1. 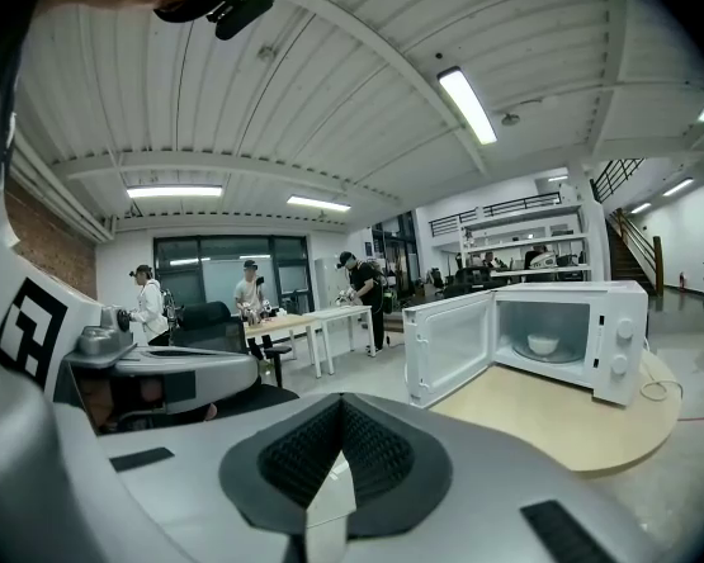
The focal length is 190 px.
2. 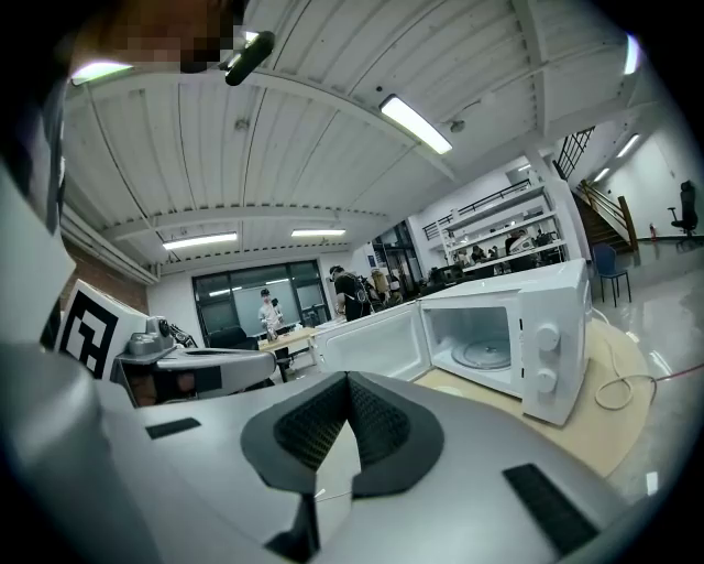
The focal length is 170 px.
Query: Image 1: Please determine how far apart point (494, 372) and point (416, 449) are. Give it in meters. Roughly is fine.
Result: 0.7
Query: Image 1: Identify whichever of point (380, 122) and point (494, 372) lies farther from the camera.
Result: point (380, 122)
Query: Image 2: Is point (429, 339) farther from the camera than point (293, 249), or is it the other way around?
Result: point (293, 249)
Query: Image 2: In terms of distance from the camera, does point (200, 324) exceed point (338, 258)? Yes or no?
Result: no
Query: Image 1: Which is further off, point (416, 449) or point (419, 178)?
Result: point (419, 178)
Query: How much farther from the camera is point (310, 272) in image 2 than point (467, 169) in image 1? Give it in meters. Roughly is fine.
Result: 2.0
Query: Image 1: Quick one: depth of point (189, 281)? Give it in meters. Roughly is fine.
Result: 3.2
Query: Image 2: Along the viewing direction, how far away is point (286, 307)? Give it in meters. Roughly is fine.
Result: 4.4
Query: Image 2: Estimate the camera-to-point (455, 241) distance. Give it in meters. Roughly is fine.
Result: 2.7
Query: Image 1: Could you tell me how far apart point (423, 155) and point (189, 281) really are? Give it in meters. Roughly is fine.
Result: 4.8
